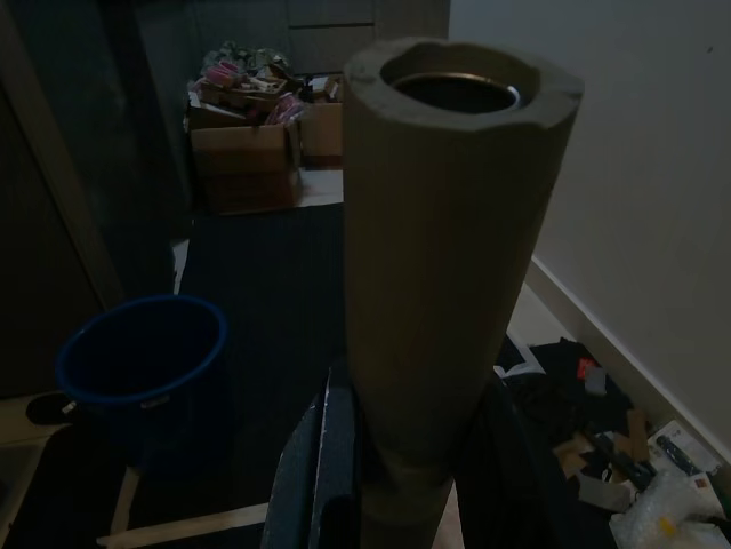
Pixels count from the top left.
depth to the spot at (618, 379) (metres): 1.021
depth to the spot at (141, 335) (metres): 0.916
depth to the spot at (561, 143) (metres): 0.065
depth to the spot at (579, 383) (metres): 1.038
depth to the spot at (237, 455) (metres): 0.907
